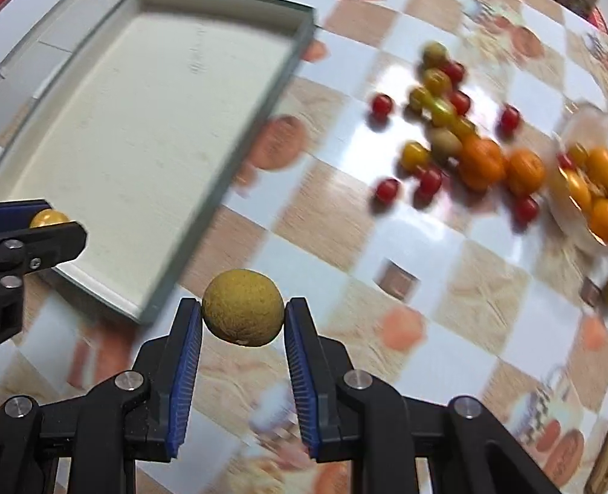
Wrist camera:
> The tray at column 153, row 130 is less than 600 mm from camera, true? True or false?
True.
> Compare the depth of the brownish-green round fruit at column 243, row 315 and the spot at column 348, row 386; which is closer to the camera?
spot at column 348, row 386
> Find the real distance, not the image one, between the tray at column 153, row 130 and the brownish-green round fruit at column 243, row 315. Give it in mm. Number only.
235
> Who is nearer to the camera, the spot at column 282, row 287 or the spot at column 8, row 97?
spot at column 282, row 287
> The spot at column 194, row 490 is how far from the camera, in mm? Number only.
215
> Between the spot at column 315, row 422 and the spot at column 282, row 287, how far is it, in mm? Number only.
186
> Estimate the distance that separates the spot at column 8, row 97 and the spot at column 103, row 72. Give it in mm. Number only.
1284
